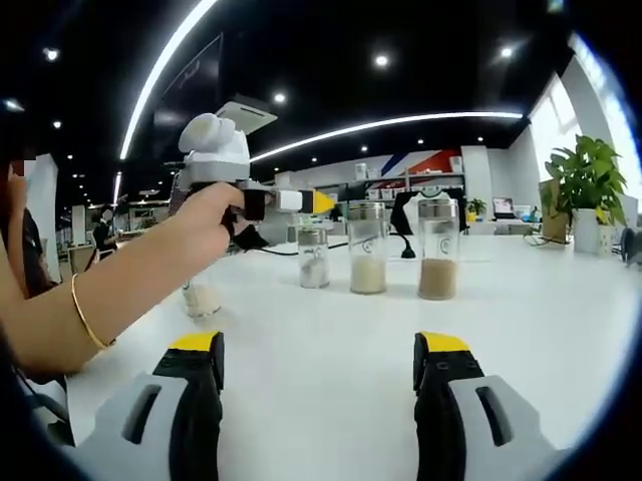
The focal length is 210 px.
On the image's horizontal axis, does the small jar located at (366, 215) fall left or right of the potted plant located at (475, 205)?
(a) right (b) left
b
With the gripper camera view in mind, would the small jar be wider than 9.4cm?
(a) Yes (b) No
b
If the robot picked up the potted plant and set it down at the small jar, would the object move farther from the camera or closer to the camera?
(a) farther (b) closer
b
